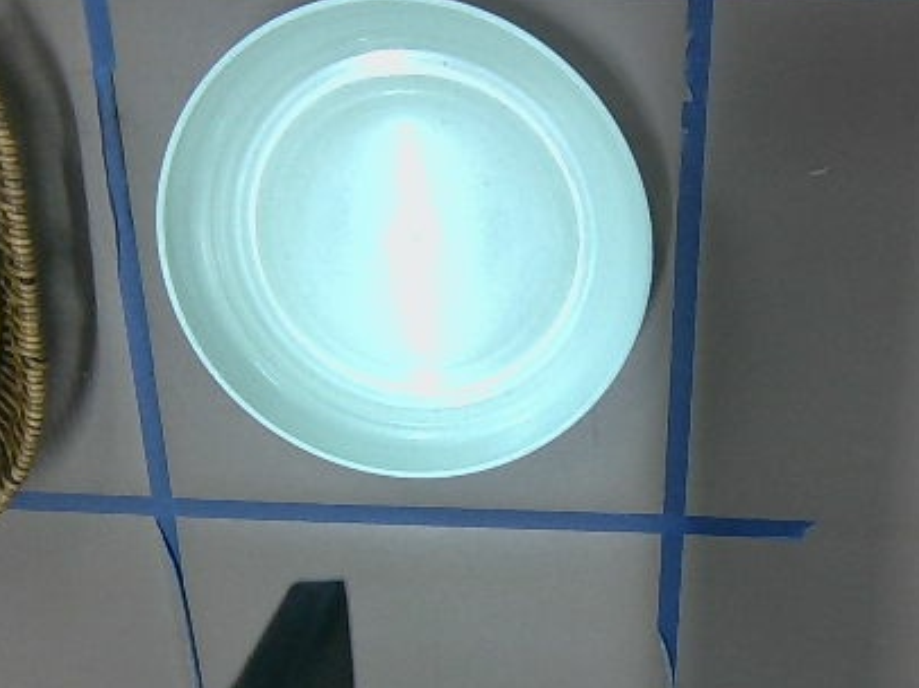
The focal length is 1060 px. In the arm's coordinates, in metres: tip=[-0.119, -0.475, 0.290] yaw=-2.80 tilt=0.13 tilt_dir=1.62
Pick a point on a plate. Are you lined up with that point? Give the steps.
Plate: at (406, 220)
Where the gripper would land: (656, 214)
Gap right in the picture ≈ -0.102 m
Gap up in the picture ≈ 0.000 m
Picture right, in the arm's axes = (cos(yaw), sin(yaw)) = (cos(-2.80), sin(-2.80)) = (-0.942, -0.335)
Picture up, in the arm's axes = (-sin(yaw), cos(yaw)) = (0.335, -0.942)
Move = gap right × picture right + gap up × picture up = -0.102 × (-0.942, -0.335) + 0.000 × (0.335, -0.942) = (0.096, 0.034) m
Target = tip + move = (-0.119, -0.475) + (0.096, 0.034) = (-0.023, -0.441) m
Distance to move = √(0.096² + 0.034²) = 0.102 m
Lined up (within 0.02 m)? 0.102 ≥ 0.02, so no
